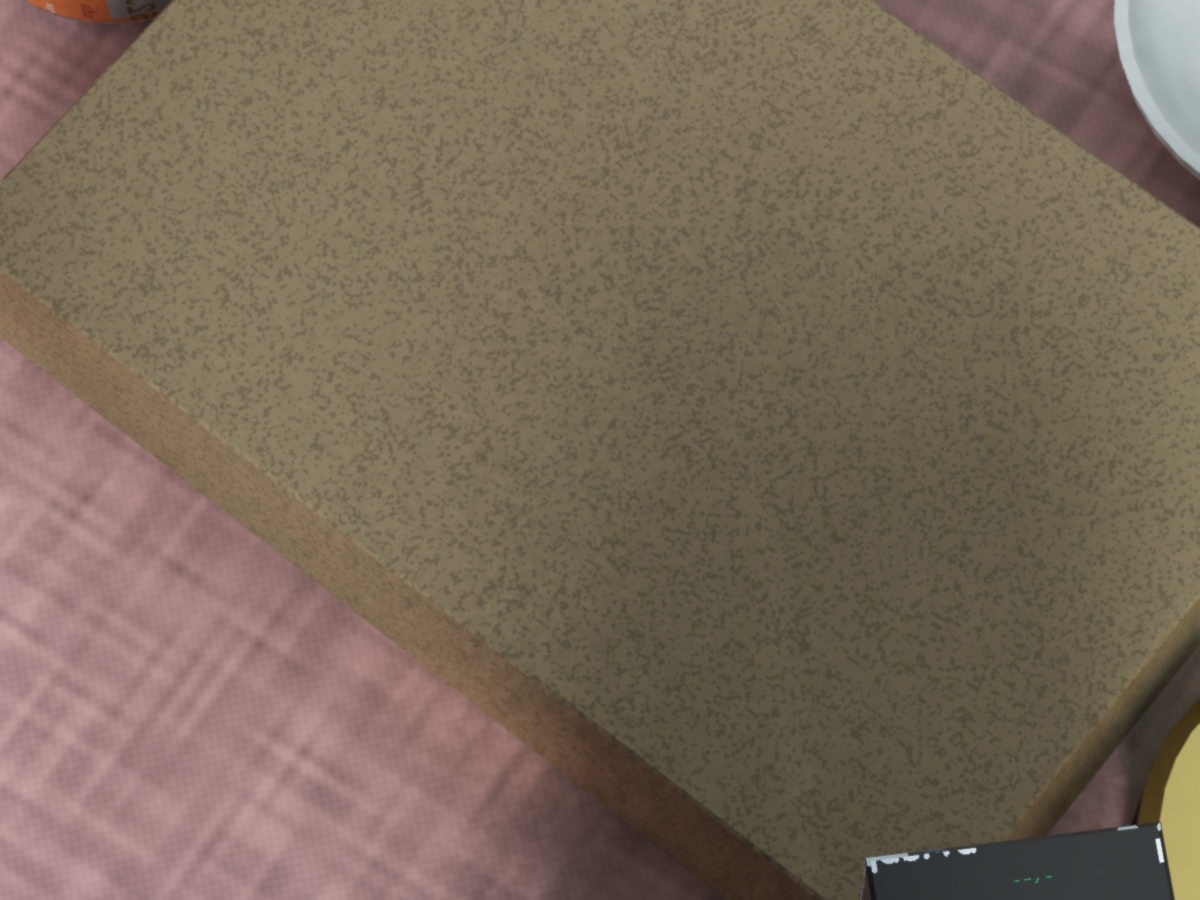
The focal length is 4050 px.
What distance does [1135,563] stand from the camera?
81.6cm

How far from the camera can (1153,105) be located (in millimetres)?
882

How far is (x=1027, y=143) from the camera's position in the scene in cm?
85.2

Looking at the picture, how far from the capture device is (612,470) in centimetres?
82.6

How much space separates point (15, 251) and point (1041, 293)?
214 mm

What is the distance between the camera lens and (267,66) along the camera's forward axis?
863 millimetres

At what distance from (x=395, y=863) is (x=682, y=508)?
3.93 inches

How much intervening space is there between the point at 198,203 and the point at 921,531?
167mm

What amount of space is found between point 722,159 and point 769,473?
0.235 ft

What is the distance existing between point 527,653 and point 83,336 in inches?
4.61

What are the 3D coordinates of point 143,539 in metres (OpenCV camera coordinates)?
(-0.099, 0.019, 0.879)

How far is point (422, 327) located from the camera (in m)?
0.84

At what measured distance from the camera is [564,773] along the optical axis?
855 millimetres

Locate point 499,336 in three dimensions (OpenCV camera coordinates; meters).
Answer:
(-0.021, -0.023, 0.838)

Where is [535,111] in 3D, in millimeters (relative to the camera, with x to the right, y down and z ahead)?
(-14, -72, 858)

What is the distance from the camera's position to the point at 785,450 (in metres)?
0.83

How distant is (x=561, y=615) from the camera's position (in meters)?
0.81

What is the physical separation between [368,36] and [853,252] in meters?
0.12
